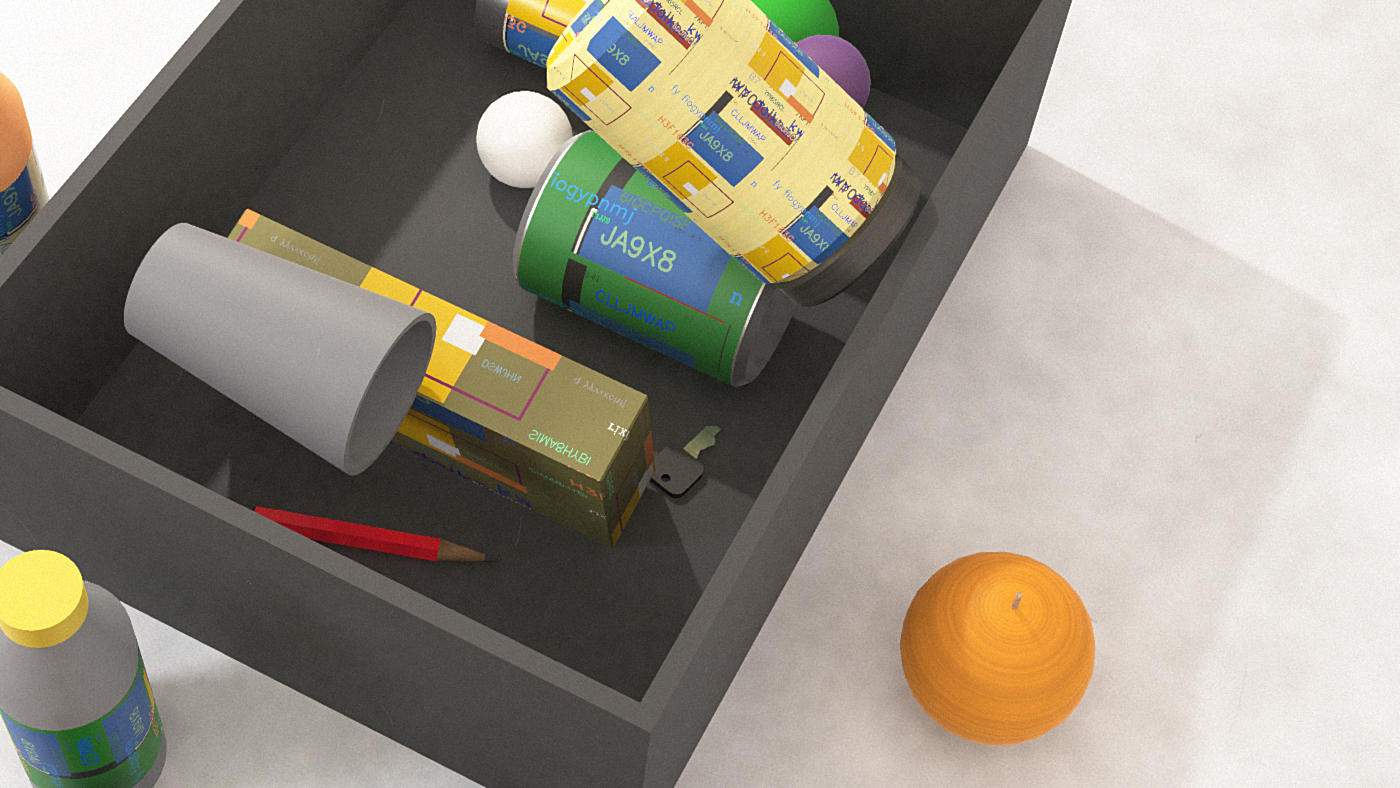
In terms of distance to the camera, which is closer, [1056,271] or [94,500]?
[94,500]

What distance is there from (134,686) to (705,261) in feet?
0.930

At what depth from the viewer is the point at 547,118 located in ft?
3.278

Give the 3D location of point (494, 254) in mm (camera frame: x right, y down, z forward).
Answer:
(-91, -62, 1007)

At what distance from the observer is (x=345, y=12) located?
1.020 meters

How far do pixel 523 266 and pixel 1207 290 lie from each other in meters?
0.313

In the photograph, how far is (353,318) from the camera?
819 mm

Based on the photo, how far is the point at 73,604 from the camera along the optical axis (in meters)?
0.755

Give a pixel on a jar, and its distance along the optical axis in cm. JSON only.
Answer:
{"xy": [740, 136], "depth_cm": 84.5}

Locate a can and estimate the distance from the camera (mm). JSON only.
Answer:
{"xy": [643, 266], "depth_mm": 931}

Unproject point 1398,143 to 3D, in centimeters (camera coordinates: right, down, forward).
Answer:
(33.2, -11.9, 108.4)

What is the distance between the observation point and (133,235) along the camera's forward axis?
0.921 meters

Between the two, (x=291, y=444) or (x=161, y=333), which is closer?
(x=161, y=333)

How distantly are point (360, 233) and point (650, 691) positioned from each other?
0.321 meters

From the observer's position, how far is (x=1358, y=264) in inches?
41.09

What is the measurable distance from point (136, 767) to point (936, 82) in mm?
473

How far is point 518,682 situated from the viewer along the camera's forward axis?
782 millimetres

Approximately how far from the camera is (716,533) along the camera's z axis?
0.940m

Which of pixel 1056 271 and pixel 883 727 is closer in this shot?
pixel 883 727
